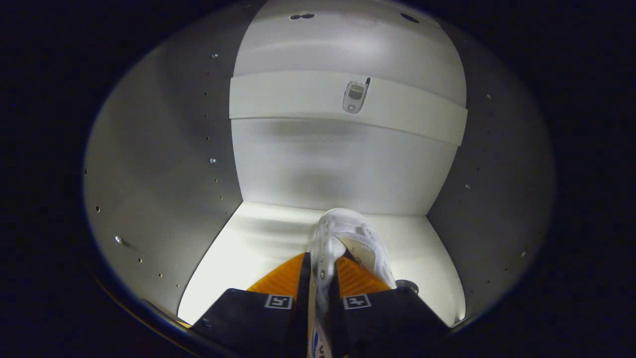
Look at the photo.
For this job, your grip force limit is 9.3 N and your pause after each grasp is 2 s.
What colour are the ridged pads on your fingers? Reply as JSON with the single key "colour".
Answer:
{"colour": "orange"}
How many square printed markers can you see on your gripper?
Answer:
Two markers.
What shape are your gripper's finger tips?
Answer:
They are roughly triangular, like wedges.
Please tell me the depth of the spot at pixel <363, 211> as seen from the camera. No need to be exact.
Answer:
About 11 in
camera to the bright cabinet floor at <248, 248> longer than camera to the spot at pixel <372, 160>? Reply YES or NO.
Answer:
NO
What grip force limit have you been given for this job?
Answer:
9.3 N
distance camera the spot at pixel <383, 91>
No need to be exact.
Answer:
About 7 in
